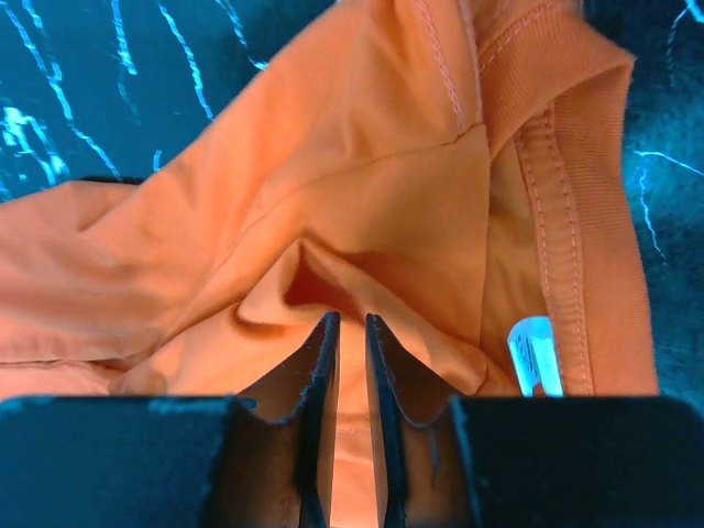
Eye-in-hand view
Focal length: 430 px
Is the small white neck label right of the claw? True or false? True
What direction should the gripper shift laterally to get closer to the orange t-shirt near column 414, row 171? Right
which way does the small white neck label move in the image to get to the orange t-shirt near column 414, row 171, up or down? Up
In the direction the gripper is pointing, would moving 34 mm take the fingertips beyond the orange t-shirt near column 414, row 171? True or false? True
